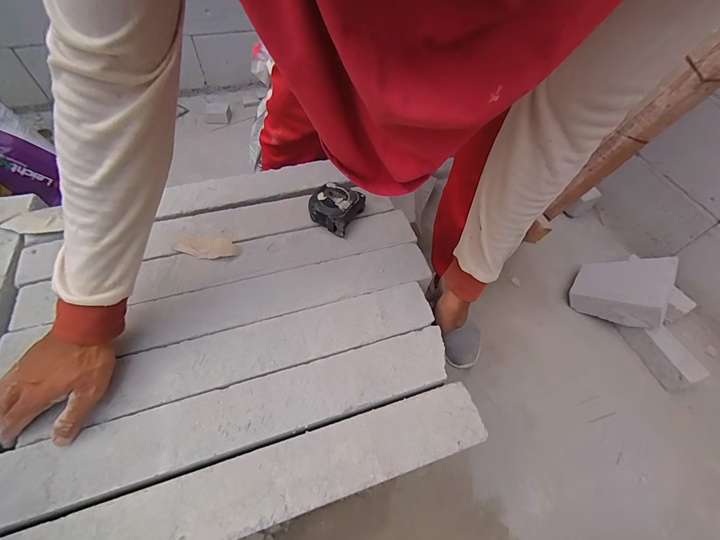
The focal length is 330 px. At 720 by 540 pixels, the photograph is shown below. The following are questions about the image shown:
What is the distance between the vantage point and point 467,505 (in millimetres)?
685

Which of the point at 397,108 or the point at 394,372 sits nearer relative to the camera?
the point at 397,108

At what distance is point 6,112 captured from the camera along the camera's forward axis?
88.7 cm

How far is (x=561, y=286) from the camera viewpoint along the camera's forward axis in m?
0.994

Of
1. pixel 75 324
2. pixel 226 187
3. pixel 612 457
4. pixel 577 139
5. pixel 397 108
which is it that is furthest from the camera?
pixel 612 457

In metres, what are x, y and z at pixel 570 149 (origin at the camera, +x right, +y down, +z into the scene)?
(0.206, -0.118, 0.321)

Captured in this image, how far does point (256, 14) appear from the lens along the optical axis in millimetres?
175

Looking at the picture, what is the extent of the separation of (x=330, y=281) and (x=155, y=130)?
286 mm

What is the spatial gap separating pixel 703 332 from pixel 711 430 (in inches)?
10.12

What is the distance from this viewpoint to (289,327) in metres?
0.458

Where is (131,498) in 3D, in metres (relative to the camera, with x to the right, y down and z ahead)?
(-0.240, 0.240, 0.344)

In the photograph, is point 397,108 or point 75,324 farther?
point 75,324

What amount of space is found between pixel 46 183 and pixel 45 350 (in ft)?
3.042

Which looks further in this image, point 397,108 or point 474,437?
point 474,437

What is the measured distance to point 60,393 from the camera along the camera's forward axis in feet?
1.135

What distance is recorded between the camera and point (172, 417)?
0.388 m

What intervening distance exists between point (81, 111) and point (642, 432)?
3.841ft

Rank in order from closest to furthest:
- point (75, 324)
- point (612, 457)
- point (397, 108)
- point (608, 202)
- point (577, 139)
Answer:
point (397, 108) → point (577, 139) → point (75, 324) → point (612, 457) → point (608, 202)

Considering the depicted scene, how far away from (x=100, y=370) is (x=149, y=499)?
0.147 m

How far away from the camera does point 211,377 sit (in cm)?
41.4

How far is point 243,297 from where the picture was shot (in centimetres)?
48.1

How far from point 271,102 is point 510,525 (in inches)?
38.78

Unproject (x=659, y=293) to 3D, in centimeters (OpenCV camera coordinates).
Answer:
(75.9, 6.0, 82.9)
